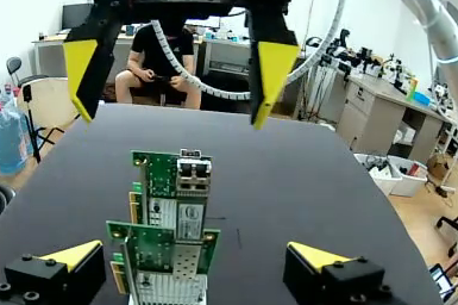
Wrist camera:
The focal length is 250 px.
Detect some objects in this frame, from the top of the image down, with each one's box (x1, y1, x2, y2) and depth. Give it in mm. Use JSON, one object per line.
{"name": "black computer monitor", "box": [61, 4, 92, 30], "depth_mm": 2485}
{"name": "black chair", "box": [6, 56, 49, 87], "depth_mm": 1752}
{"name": "grey cabinet", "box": [337, 82, 404, 155], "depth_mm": 1564}
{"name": "green circuit board", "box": [132, 151, 178, 199], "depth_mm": 206}
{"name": "white storage bin", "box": [355, 154, 401, 195], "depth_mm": 1464}
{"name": "green circuit board", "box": [107, 222, 220, 275], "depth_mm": 143}

